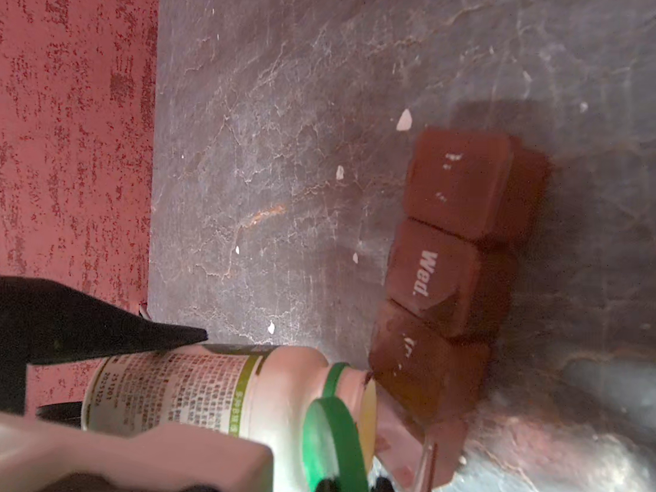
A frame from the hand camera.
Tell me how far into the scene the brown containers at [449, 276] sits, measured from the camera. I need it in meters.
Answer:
0.120 m.
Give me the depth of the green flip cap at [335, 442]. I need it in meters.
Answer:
The camera is 0.088 m from the green flip cap at [335, 442].
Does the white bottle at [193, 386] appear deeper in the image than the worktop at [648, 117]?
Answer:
Yes.
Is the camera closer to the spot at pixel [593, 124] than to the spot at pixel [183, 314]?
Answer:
Yes.
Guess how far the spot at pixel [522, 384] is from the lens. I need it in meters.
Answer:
It's 0.123 m away.
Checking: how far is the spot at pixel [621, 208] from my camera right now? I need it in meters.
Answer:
I'd say 0.103 m.
